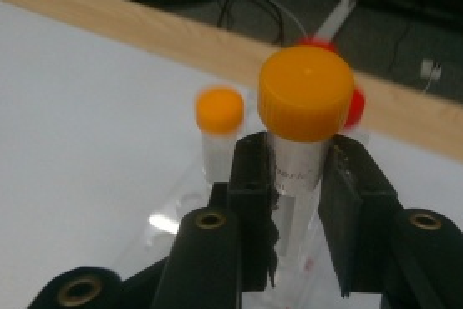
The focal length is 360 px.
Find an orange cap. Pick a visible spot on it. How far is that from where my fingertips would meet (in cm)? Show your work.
Where the fingertips would meet: pixel (289, 166), depth ≈ 11.2 cm
Orange cap: pixel (306, 84), depth ≈ 6.3 cm
Forward = object depth − fingertip depth = 6.3 − 11.2 = -4.9 cm
Right of the fingertips ≈ -0.1 cm
Down from the fingertips ≈ -1.7 cm
Straight-line distance = √(forward² + right² + down²) = √((-4.9)² + (-0.1)² + (-1.7)²) = 5.2 cm
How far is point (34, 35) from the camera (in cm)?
37.5
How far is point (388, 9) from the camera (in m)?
1.66
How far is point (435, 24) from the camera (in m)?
1.60
